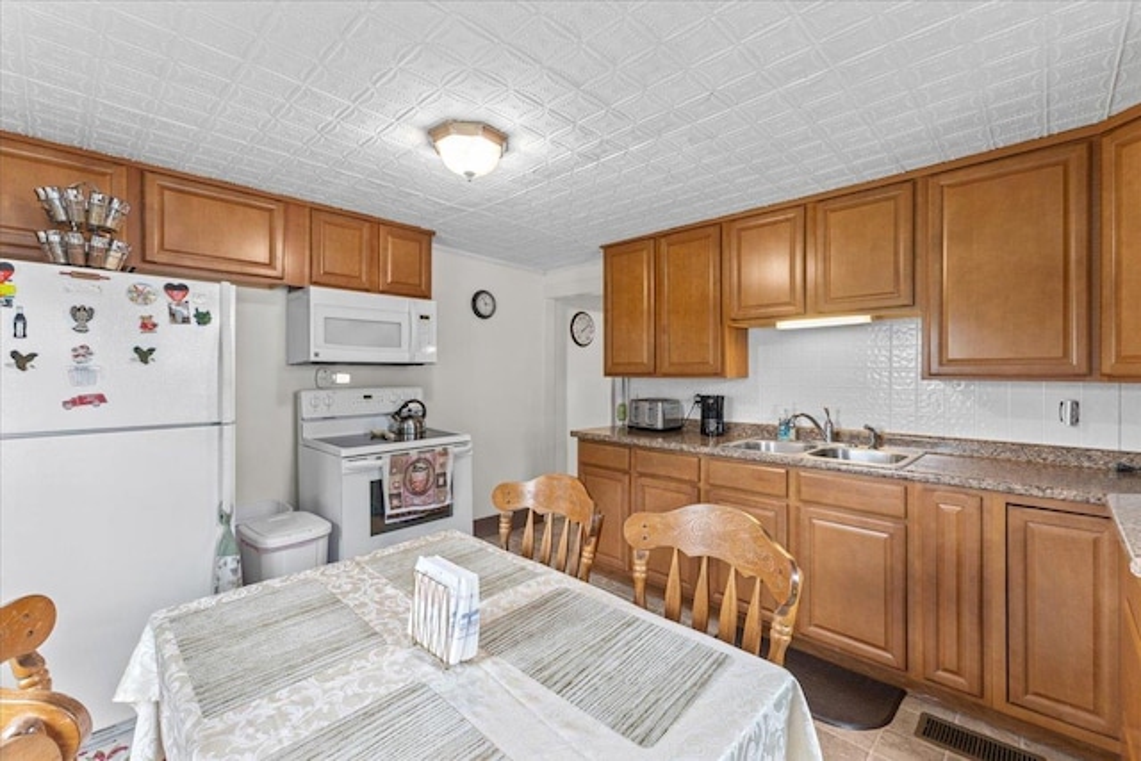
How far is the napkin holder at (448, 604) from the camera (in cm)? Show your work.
Endpoints: (449, 561), (441, 662)
Real size ≈ 20.1 cm
Size in the image = √((449 - 441)² + (662 - 561)²) = 101 px
Focal length ≈ 510 px
Depth = focal length × real size / size in the image = 510 × 20.1 / 101 = 101.5 cm
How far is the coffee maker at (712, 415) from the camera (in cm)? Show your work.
Endpoints: (710, 394), (711, 437)
Real size ≈ 26.8 cm
Size in the image = √((711 - 710)² + (437 - 394)²) = 43 px
Depth = focal length × real size / size in the image = 510 × 26.8 / 43 = 317.9 cm
